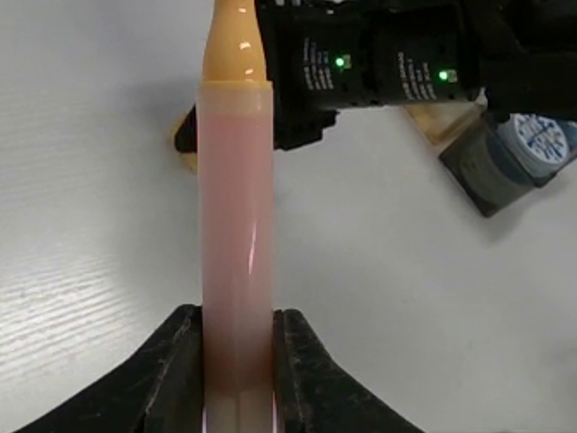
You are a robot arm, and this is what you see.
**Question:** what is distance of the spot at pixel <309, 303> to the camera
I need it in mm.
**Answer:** It's 469mm away.

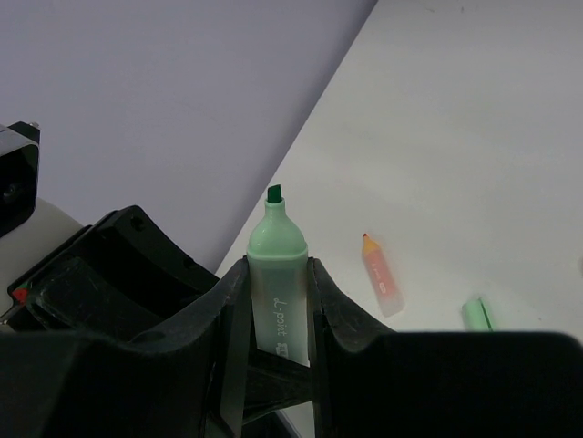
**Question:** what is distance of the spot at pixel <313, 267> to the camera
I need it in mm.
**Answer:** It's 132mm away.

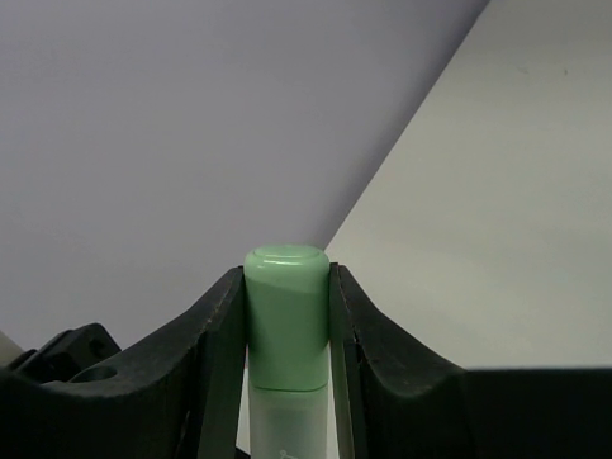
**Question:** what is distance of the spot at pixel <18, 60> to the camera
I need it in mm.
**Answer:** It's 452mm away.

